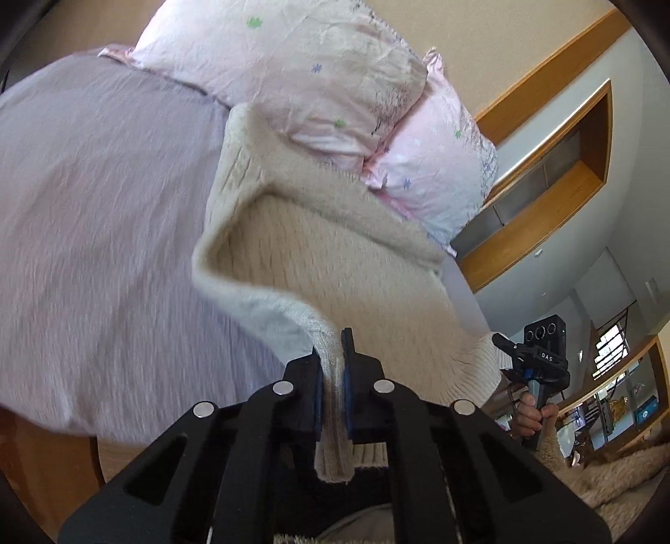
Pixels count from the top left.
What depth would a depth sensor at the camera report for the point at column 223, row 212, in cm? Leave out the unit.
17.5
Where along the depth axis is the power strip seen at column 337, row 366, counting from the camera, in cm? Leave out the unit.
not in frame
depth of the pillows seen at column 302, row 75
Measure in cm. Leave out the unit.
32.3
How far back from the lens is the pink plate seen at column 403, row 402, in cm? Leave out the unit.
not in the image
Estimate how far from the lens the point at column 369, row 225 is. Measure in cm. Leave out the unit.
37.9
